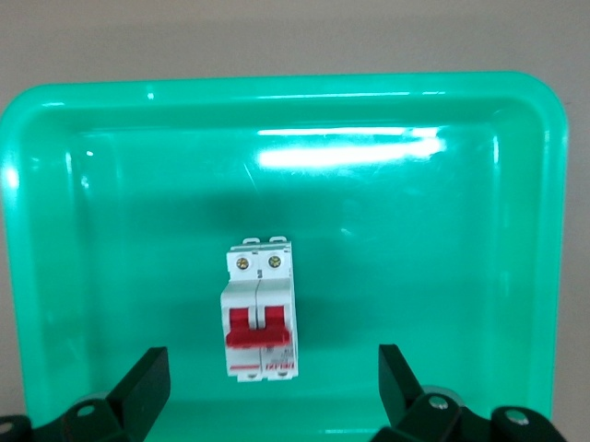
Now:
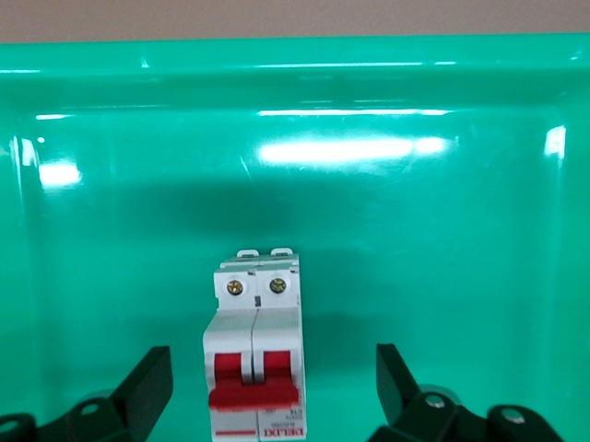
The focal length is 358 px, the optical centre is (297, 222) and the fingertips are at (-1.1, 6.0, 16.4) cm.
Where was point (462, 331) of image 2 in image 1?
[424, 301]
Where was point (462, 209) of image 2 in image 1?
[419, 204]
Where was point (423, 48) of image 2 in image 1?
[382, 83]
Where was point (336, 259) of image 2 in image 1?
[321, 245]
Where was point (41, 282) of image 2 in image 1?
[86, 267]
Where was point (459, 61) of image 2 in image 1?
[410, 92]
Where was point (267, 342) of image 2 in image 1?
[267, 299]
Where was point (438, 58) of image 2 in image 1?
[394, 90]
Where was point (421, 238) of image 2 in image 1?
[388, 227]
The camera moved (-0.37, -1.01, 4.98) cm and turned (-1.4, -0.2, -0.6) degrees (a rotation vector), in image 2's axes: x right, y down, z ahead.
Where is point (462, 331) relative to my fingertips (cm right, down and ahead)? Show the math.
In image 1: (424, 301)
Lens distortion: small
Without the rotation = (424, 301) rotated by (1.4, 0.2, 0.6) degrees = (424, 293)
Shift in x = 424 − 462 = -38 px
Pixels from centre = 424 − 297 = 127 px
Depth = (focal length × move right − pixels from centre × move ahead) ÷ shift = (358 × (-0.37) − 127 × 4.98) ÷ (-38) = (-132.46 − 632.46) ÷ (-38) = -764.92 ÷ (-38) = 20.1 cm
Right of the camera ≈ 9.4 cm
Down from the camera ≈ 6.2 cm
Offset = (right, down, depth) − fingertips = (9.4, 6.2, 20.1) − (-1.1, 6.0, 16.4) = (10.5, 0.2, 3.7) cm
If I closed now, would that point be between the fingertips? no
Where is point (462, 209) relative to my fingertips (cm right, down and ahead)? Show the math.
In image 1: (419, 204)
Lens distortion: small
Without the rotation = (419, 204) rotated by (1.4, 0.2, 0.6) degrees = (421, 196)
Shift in x = 421 − 462 = -41 px
Pixels from centre = 421 − 297 = 124 px
Depth = (focal length × move right − pixels from centre × move ahead) ÷ shift = (358 × (-0.37) − 124 × 4.98) ÷ (-41) = (-132.46 − 617.52) ÷ (-41) = -749.98 ÷ (-41) = 18.3 cm
Right of the camera = (x − centre x) × depth ÷ focal length = (462 − 297) × 18.3 ÷ 358 = 8.4 cm
Down from the camera = (y − centre y) × depth ÷ focal length = (209 − 222) × 18.3 ÷ 358 = -0.7 cm
Offset = (right, down, depth) − fingertips = (8.4, -0.7, 18.3) − (-1.1, 6.0, 16.4) = (9.5, -6.7, 1.9) cm
If I closed now, would that point be between the fingertips? no
